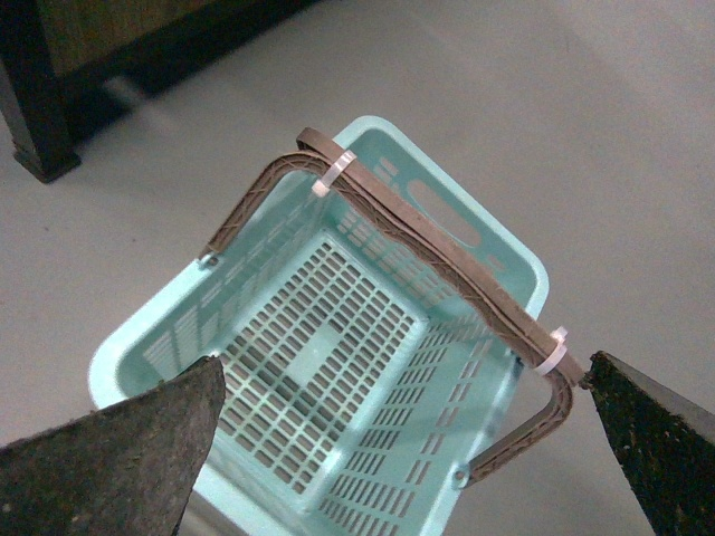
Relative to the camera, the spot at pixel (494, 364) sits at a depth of forty-three centimetres.
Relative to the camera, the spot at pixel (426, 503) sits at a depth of thirty-four centimetres.
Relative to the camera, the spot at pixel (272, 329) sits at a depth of fifty-three centimetres.
